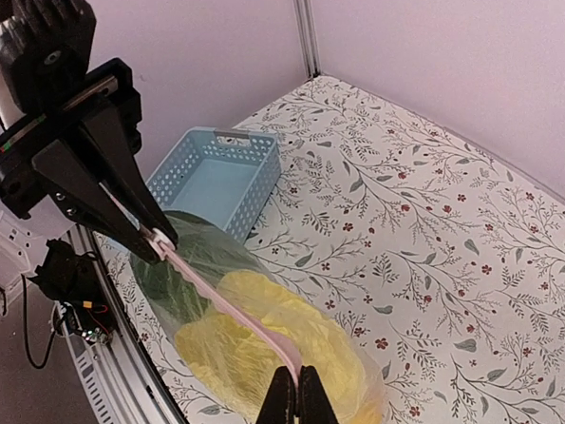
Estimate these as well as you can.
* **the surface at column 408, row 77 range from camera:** 25.1 in.
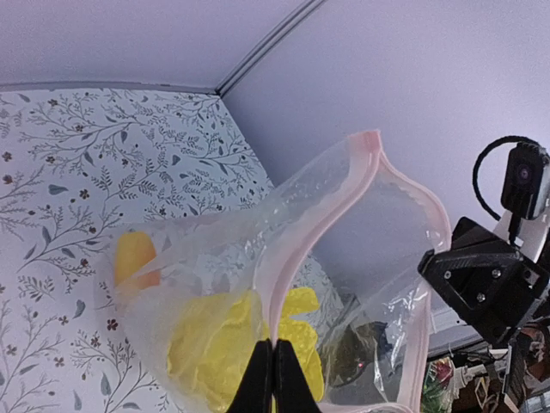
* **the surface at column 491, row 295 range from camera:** 6.5 in.
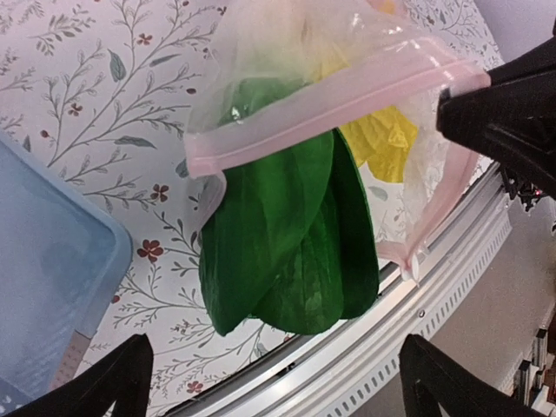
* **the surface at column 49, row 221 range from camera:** 7.4 in.
